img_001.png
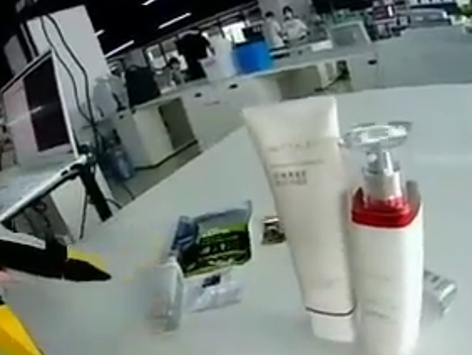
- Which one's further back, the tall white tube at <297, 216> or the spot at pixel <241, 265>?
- The spot at pixel <241, 265>
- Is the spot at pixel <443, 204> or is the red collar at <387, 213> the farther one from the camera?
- The spot at pixel <443, 204>
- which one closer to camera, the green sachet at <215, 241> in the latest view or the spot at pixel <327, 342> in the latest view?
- The spot at pixel <327, 342> in the latest view
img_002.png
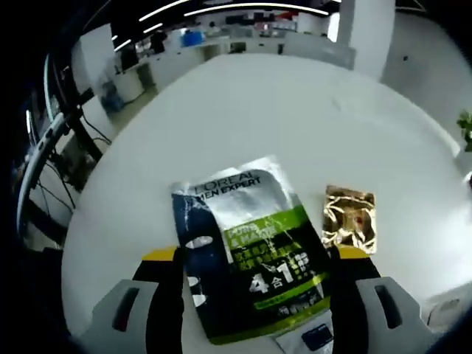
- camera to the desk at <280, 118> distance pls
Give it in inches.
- 8.8in
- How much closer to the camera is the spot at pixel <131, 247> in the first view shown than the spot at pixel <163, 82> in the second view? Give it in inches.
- 51.1in
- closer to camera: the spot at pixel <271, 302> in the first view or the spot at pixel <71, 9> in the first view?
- The spot at pixel <271, 302> in the first view
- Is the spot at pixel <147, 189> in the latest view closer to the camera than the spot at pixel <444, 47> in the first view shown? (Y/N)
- Y
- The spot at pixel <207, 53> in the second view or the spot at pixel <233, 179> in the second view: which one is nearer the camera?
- The spot at pixel <233, 179> in the second view
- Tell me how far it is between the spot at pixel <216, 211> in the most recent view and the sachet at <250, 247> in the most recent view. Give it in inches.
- 1.8in
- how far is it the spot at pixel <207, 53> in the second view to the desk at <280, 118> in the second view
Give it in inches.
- 101.3in
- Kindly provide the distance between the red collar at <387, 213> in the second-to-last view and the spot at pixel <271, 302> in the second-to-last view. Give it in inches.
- 7.1in
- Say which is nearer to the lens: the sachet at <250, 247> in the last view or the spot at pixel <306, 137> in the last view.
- The sachet at <250, 247> in the last view
